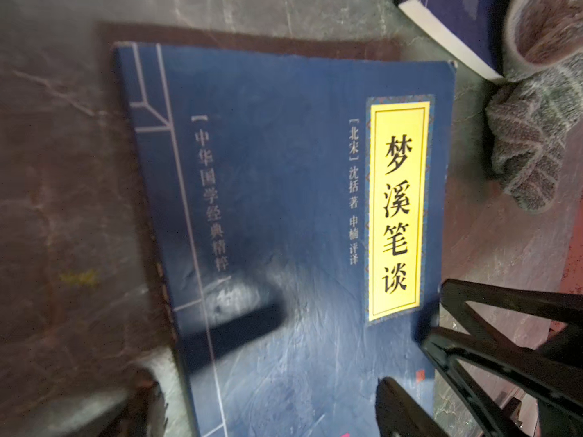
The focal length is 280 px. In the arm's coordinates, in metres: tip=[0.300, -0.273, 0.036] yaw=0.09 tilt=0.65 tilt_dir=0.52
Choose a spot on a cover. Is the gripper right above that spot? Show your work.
Cover: pixel (284, 205)
Where the gripper would land: (251, 371)
Error right in the picture ≈ 0.013 m
Error up in the picture ≈ 0.059 m
Picture right, in the arm's axes = (cos(yaw), sin(yaw)) = (cos(0.09), sin(0.09)) = (0.996, 0.090)
Picture up, in the arm's axes = (-sin(yaw), cos(yaw)) = (-0.090, 0.996)
Move = error right × picture right + error up × picture up = 0.013 × (0.996, 0.090) + 0.059 × (-0.090, 0.996) = (0.008, 0.060) m
Goal = tip + move = (0.300, -0.273) + (0.008, 0.060) = (0.308, -0.213) m
Length of the move = √(0.008² + 0.060²) = 0.061 m
Lined up (within 0.02 m)? 0.061 ≥ 0.02, so no
